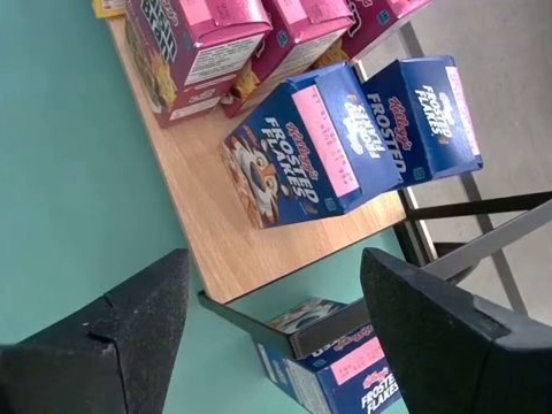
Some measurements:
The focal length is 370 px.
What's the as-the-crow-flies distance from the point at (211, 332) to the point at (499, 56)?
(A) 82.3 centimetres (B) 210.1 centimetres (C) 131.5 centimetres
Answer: (B) 210.1 centimetres
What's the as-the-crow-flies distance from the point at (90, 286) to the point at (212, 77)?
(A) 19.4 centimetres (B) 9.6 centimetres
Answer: (A) 19.4 centimetres
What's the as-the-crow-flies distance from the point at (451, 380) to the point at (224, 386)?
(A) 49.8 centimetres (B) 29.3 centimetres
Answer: (B) 29.3 centimetres
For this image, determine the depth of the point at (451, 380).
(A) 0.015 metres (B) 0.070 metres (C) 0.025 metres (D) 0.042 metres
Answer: (B) 0.070 metres
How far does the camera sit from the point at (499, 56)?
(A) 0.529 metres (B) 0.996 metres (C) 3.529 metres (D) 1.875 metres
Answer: (D) 1.875 metres
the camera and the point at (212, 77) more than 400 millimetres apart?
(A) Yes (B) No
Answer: (B) No
